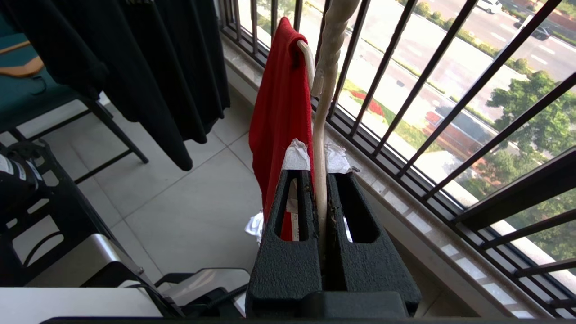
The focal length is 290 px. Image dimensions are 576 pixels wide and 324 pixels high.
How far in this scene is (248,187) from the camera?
1333 mm

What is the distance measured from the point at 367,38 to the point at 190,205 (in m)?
0.989

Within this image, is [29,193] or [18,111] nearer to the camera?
[29,193]

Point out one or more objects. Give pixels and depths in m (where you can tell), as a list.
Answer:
- teal chair [26, 89]: 0.909 m
- hanger [320, 130]
- garment [281, 104]

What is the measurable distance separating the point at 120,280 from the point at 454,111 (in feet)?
2.855

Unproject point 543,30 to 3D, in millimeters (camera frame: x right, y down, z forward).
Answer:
(512, -270, 600)

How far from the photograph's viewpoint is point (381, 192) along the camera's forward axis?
116.6 cm

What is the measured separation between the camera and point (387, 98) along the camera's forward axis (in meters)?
1.029

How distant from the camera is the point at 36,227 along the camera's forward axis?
0.423 meters

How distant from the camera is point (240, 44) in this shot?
4.783 feet

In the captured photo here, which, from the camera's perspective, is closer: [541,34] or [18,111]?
[541,34]

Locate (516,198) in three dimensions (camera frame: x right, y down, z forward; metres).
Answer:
(0.620, 0.102, 0.810)

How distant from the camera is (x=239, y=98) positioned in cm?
155.5

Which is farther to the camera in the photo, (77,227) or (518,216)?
(518,216)

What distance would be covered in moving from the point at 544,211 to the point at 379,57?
0.656m

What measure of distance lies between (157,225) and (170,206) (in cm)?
9.5

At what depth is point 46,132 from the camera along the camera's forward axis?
4.690ft

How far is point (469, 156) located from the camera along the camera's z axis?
900 millimetres
